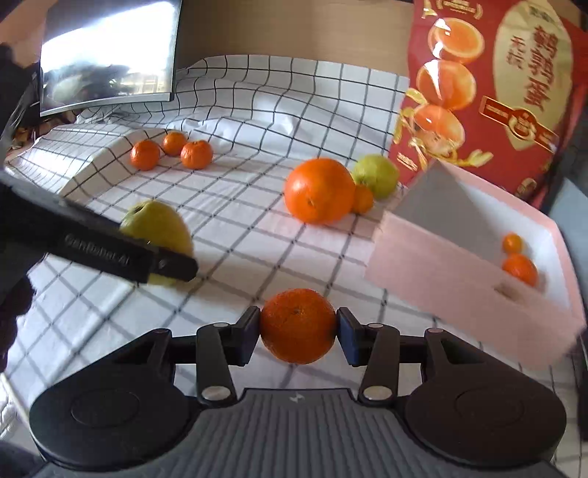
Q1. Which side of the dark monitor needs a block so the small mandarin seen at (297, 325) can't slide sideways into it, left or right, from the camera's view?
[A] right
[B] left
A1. [A]

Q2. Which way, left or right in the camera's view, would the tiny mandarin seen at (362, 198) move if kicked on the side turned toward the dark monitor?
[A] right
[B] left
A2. [A]

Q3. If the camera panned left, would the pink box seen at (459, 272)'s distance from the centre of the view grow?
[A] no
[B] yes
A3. [B]

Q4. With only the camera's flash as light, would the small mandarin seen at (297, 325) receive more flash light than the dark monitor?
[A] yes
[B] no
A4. [A]

